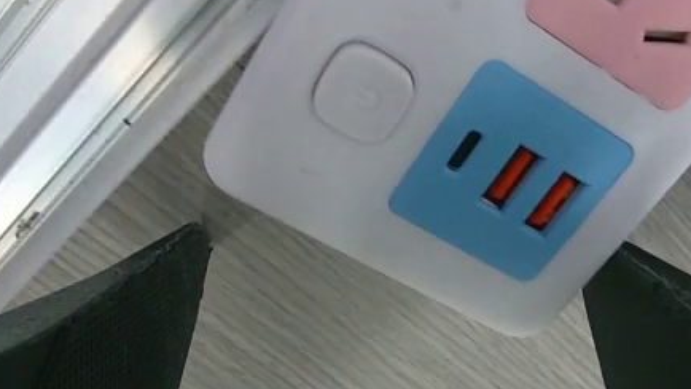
Q: For an observer opposite the camera and looking at it, does the white power strip located at (427, 50) appear to the left of the aluminium rail located at (78, 83)?
A: yes
Q: If the gripper drifted off the aluminium rail located at (78, 83) and ended up over the white power strip located at (427, 50), which way did it drift, right or left?
A: right
